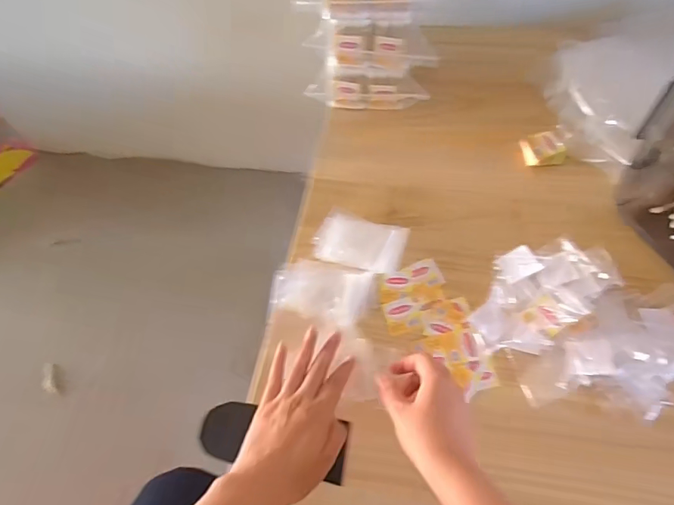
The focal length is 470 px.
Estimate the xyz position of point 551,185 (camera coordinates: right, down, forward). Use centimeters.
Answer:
(32.0, -10.0, 68.0)

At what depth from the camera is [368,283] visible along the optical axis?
1.917 ft

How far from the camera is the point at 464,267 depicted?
64.3 cm

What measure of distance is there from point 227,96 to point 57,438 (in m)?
1.14

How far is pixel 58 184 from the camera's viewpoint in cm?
144.9

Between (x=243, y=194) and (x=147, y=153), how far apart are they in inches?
13.22

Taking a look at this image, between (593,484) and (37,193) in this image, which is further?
(37,193)

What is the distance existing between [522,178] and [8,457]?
1213mm

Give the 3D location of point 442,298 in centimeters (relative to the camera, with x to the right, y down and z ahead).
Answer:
(12.9, 5.6, 56.7)

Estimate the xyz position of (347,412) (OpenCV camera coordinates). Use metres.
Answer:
(0.024, 0.337, 0.998)

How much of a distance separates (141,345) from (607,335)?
51.68 inches

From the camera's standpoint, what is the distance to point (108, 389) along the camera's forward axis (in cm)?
134.5

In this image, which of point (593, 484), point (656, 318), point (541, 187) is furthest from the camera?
point (541, 187)

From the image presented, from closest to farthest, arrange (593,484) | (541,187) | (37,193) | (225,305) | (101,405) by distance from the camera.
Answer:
(593,484)
(541,187)
(101,405)
(37,193)
(225,305)

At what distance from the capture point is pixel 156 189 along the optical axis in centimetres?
159.4

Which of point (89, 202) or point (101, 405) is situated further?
point (89, 202)

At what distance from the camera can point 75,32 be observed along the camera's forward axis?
50.94 inches

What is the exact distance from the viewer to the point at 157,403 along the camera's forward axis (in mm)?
1452

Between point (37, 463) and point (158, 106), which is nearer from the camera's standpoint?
point (37, 463)

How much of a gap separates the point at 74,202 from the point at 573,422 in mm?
1454

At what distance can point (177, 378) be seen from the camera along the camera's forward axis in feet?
4.94

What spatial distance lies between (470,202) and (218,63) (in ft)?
4.05

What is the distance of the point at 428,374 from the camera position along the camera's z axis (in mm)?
445
